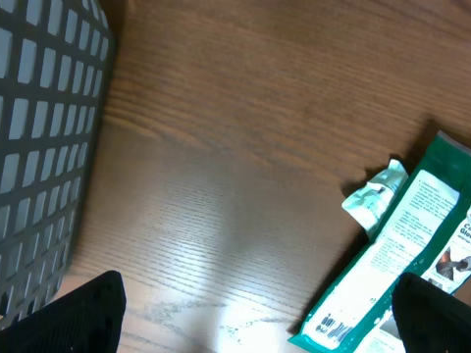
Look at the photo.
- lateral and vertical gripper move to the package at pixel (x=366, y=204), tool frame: Right: 125 millimetres and down: 113 millimetres
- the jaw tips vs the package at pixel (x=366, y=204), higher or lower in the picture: Lower
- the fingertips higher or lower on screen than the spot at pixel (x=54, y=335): Higher
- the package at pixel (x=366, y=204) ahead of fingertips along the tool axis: 236 millimetres
